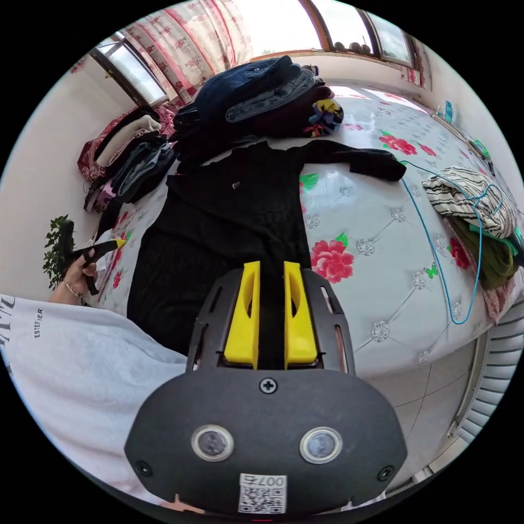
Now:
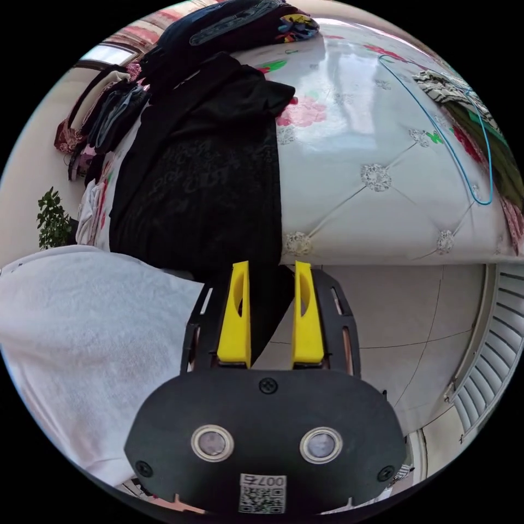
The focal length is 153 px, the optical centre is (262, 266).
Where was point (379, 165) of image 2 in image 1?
[383, 321]
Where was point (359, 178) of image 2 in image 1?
[368, 334]
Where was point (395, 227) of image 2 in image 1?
[386, 362]
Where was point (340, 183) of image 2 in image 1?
[355, 338]
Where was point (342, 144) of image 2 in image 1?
[361, 304]
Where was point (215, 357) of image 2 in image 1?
on the gripper
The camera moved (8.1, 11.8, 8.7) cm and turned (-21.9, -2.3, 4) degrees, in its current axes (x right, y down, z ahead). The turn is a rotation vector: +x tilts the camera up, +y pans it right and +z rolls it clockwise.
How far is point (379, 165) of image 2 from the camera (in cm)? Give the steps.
Same point in image 1: (383, 321)
Lens distortion: too large to triangulate
Estimated depth ≈ 12.6 cm
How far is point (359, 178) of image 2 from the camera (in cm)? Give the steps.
Same point in image 1: (368, 334)
Lens distortion: too large to triangulate
Estimated depth ≈ 13.8 cm
